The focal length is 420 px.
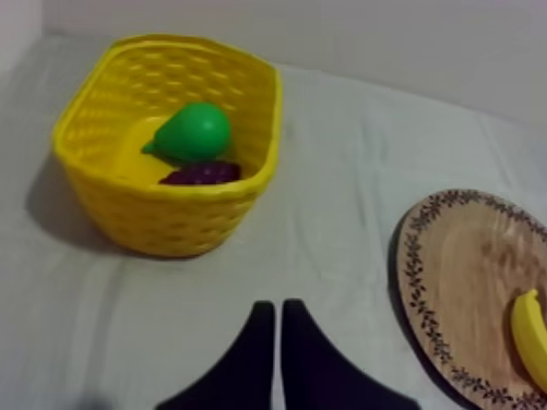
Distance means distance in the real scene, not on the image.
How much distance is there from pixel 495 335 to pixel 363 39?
0.481m

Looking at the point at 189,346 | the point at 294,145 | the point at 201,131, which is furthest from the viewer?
the point at 294,145

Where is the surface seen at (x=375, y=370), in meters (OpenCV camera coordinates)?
(0.094, 0.152, 0.360)

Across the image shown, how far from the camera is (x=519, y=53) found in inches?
24.52

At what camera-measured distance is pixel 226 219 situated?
35.7cm

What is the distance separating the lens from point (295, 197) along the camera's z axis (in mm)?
480

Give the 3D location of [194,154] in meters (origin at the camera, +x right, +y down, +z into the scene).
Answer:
(-0.082, -0.053, 0.433)

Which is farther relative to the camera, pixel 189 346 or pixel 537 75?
pixel 537 75

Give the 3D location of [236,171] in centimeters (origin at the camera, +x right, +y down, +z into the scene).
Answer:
(-3.8, -3.4, 43.2)

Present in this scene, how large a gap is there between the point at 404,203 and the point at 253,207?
19.1cm

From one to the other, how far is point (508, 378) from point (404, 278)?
0.166 m

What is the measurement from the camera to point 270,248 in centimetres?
43.0

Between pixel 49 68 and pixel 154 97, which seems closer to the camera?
pixel 154 97

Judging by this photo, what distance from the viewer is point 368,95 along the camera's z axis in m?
0.652

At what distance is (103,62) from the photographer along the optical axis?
0.397 meters

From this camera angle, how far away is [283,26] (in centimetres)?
62.4

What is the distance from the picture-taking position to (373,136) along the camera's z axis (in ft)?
1.918

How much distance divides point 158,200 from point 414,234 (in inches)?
11.63

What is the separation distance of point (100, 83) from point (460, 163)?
50.1 cm

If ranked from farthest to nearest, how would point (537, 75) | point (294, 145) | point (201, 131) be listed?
point (537, 75) → point (294, 145) → point (201, 131)

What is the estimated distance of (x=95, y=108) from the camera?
390mm

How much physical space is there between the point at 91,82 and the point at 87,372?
0.271m
